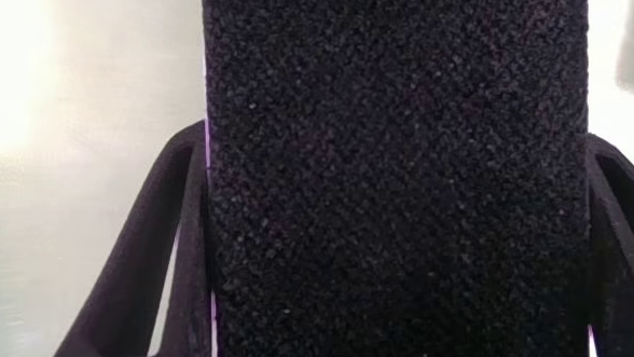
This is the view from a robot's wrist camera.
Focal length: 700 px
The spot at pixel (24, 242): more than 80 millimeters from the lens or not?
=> yep
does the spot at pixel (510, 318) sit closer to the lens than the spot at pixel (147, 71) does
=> yep
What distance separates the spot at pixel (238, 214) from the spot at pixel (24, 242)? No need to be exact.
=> 74 millimeters
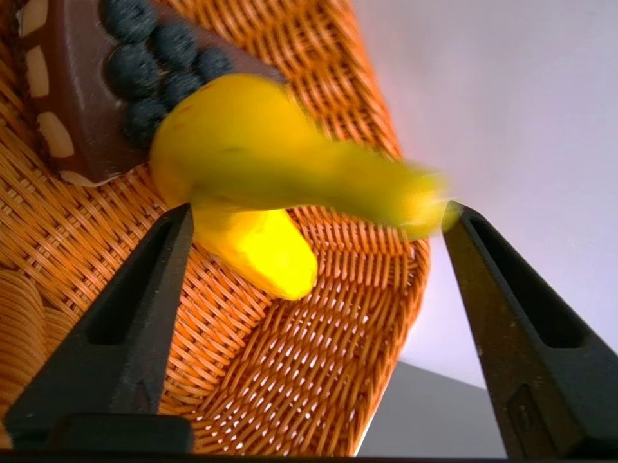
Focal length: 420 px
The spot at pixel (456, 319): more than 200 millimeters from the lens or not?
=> yep
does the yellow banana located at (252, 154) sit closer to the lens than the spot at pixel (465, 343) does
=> yep
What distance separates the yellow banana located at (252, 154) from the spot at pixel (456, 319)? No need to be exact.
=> 333 millimeters
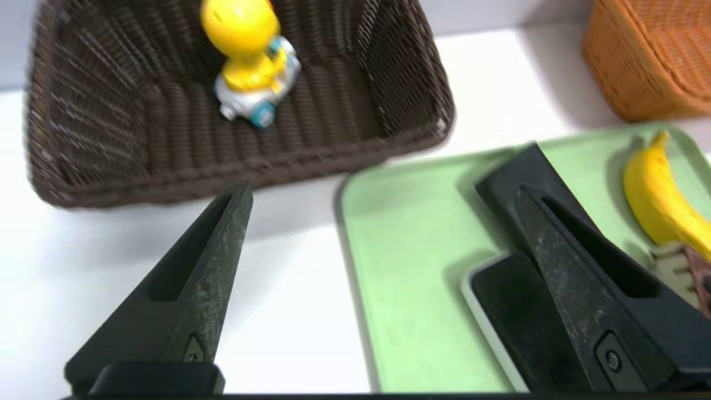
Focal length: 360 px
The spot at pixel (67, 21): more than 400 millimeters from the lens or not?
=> nope
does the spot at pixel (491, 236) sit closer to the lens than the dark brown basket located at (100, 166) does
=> nope
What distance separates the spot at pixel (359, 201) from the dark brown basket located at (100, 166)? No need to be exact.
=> 217 millimeters
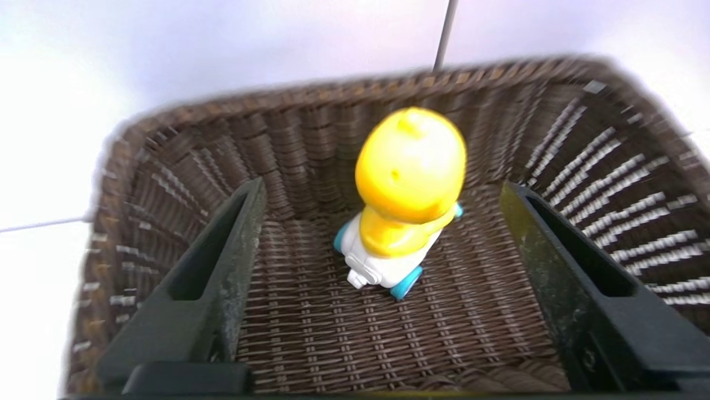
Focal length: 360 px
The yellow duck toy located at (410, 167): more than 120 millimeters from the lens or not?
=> yep
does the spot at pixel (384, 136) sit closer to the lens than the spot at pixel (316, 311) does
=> yep
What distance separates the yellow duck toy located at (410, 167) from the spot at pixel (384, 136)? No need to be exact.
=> 17 millimeters
